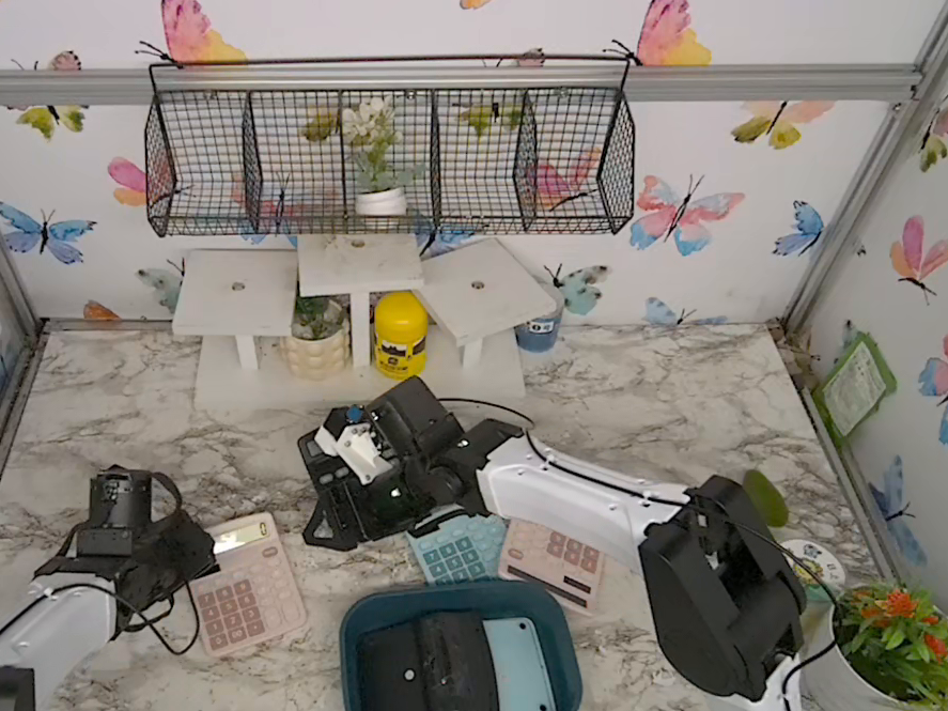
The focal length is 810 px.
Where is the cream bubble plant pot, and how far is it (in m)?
(317, 345), 1.098 m
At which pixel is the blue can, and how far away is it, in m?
(540, 335), 1.169 m
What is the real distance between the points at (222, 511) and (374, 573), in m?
0.212
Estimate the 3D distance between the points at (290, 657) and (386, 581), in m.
0.143
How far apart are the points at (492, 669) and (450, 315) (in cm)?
43.4
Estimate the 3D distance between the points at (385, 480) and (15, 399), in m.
0.668
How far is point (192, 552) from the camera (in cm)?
83.5
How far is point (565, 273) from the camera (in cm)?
118.5
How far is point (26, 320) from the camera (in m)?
1.237
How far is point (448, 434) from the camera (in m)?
0.773
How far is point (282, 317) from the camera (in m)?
1.025
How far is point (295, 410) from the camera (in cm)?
113.5
